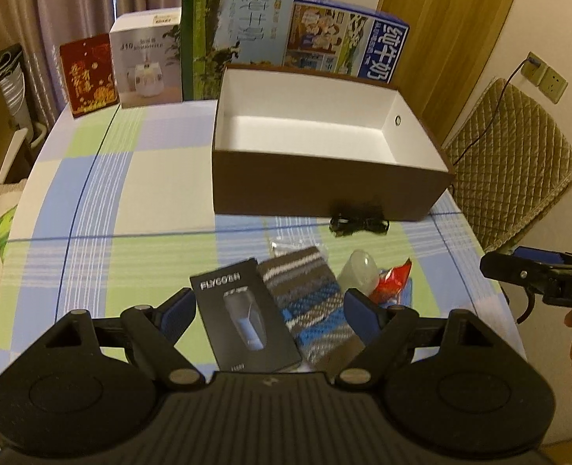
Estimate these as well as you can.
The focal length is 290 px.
How far back is the spot at (416, 258) relative to the spot at (97, 367), as seen by the camera?

Roughly 368 millimetres farther from the camera.

If I'm looking through this camera, how far away is the spot at (65, 253)?

That's 321 millimetres.

Please report the distance between the lens and the spot at (99, 234).

About 349 millimetres.

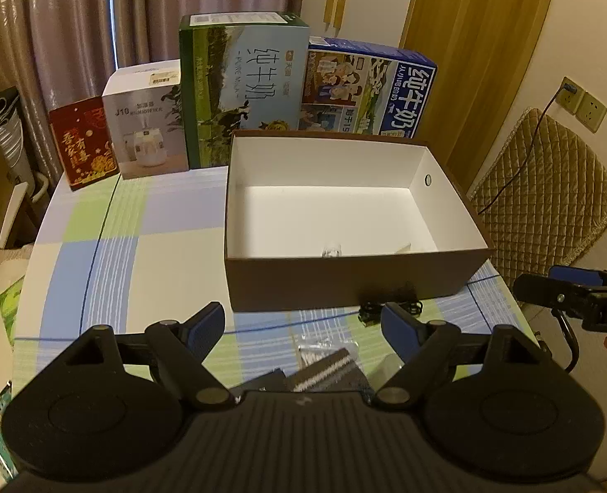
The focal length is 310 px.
How far back is the spot at (258, 246) relative to the spot at (135, 397), as seen by the camera?

Roughly 406 millimetres farther from the camera.

If I'm looking through this camera, how far away is the spot at (397, 244)?

That's 497 millimetres.

Please report the distance between the lens and the spot at (414, 212).

About 551 millimetres.

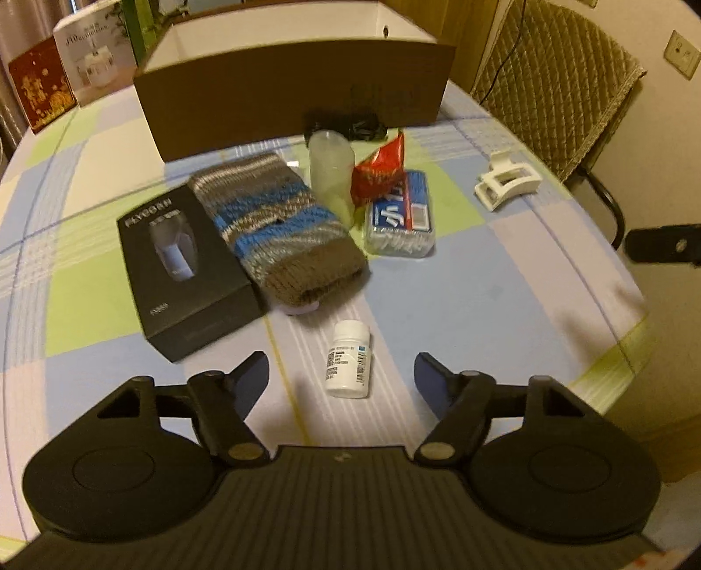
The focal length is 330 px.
If I'm looking through this camera, how far away is the spot at (80, 369)?

That's 203 millimetres.

Please report the distance between the lens and the spot at (464, 247).

About 284 millimetres.

